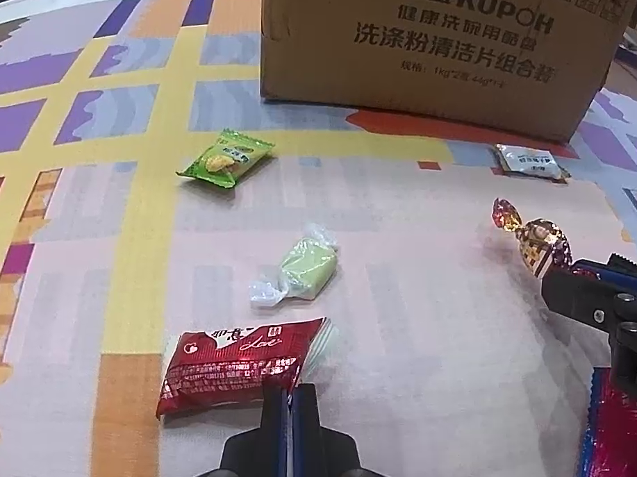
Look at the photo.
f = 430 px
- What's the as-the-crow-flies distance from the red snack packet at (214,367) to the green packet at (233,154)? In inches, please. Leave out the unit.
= 4.7
